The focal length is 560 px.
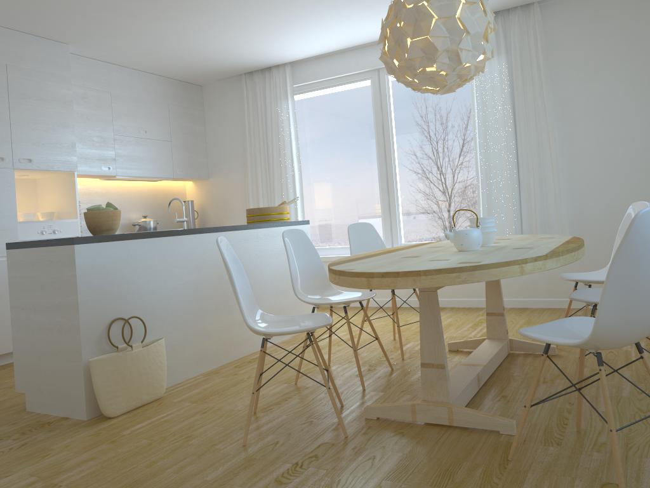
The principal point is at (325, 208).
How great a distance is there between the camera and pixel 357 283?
7.20ft

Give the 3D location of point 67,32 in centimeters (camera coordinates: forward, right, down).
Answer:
(480, -220, -150)

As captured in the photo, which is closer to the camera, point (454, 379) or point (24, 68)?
point (454, 379)

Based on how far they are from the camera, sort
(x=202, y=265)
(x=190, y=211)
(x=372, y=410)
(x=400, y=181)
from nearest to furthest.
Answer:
(x=372, y=410)
(x=202, y=265)
(x=400, y=181)
(x=190, y=211)

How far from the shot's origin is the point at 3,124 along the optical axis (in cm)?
450

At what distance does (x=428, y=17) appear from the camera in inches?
111

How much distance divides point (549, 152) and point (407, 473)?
12.0 ft

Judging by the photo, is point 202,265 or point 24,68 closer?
point 202,265

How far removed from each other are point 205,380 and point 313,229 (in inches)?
118

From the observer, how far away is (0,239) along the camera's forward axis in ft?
14.4

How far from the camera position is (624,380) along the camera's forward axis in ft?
9.44

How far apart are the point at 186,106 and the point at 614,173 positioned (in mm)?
4602

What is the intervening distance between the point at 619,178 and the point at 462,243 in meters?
2.68

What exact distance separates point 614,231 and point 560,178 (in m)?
0.62

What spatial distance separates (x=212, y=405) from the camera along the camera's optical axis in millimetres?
2990

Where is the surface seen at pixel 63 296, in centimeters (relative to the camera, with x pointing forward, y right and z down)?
(298, -138, 47)

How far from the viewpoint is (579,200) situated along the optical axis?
16.0 ft

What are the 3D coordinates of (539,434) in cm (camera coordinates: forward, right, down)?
(229, 87, 92)

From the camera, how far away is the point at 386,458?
2.17 metres

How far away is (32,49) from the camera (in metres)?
4.76

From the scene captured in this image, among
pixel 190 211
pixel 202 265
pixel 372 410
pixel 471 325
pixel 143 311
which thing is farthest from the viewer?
pixel 190 211

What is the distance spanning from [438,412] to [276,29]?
3794mm
